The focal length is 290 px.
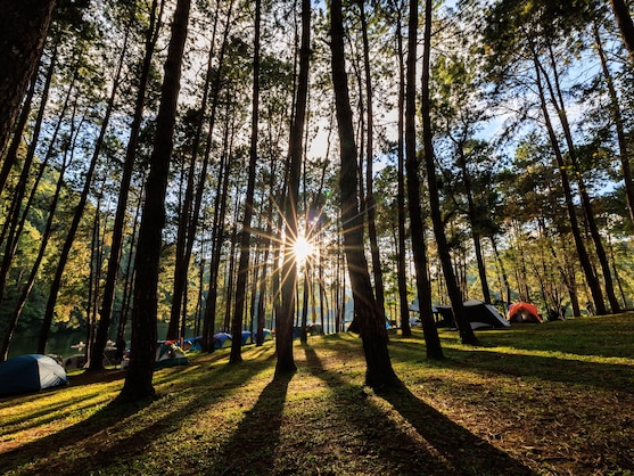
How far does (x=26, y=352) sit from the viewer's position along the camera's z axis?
129 ft

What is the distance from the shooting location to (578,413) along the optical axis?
3433 mm

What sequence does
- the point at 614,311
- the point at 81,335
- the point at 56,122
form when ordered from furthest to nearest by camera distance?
the point at 81,335 > the point at 614,311 > the point at 56,122

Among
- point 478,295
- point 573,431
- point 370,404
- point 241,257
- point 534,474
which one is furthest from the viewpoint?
point 478,295

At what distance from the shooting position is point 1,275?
494 inches

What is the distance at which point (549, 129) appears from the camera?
1747cm

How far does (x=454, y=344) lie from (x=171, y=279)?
28.9 m

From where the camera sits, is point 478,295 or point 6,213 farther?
point 478,295

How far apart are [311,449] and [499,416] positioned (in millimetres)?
2290

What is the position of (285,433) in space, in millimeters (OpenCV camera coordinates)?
(-409, 2462, 3686)

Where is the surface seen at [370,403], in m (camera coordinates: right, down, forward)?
(0.81, 2.53, 4.51)

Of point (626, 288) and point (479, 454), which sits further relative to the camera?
point (626, 288)

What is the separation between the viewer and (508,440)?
298cm

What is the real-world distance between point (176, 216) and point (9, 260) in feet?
31.7

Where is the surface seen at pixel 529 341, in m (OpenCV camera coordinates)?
(6.77, 3.29, 9.61)

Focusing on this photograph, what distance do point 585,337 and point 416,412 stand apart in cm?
841

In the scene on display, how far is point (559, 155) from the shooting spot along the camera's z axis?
16.9 metres

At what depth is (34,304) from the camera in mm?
52262

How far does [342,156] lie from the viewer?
5928 mm

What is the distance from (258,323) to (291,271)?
13.6 m

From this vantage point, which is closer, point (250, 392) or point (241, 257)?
point (250, 392)

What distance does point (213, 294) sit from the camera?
1825 cm

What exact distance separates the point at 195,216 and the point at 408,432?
15071mm
